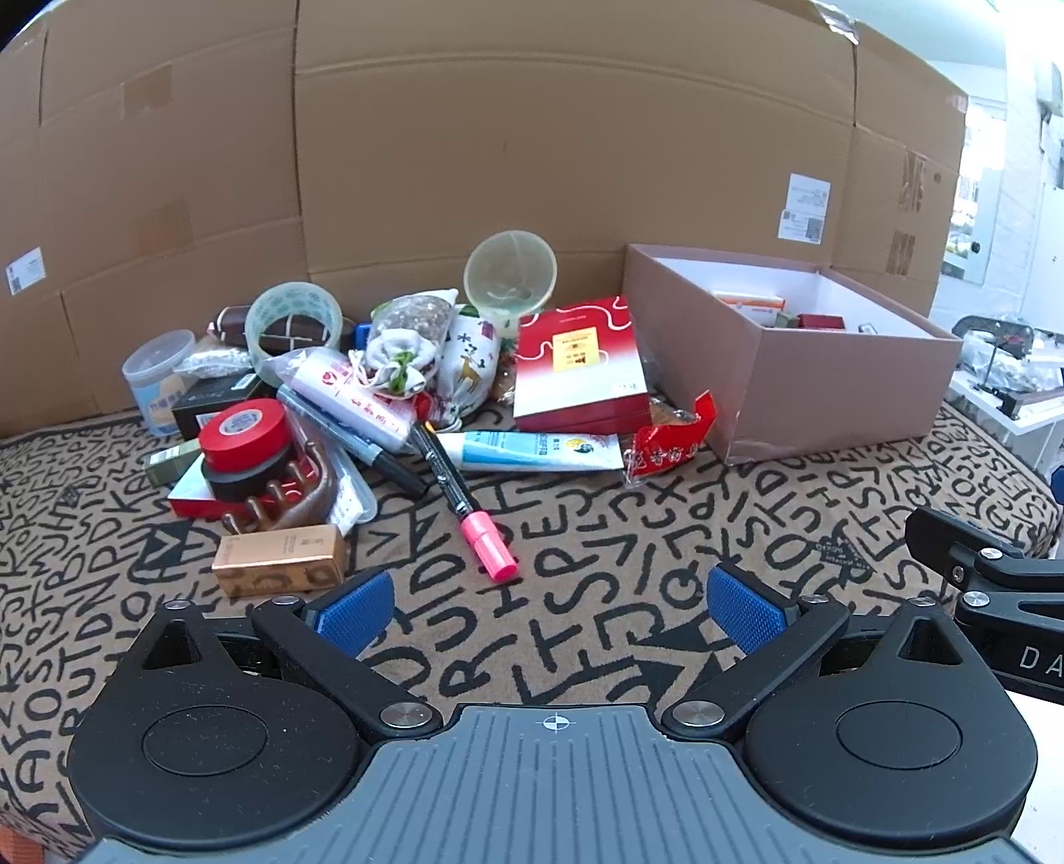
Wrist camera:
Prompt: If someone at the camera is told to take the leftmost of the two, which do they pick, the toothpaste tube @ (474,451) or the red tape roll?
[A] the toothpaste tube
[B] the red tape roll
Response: B

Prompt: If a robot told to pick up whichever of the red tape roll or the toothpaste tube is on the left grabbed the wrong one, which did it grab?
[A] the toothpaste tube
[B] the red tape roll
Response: A

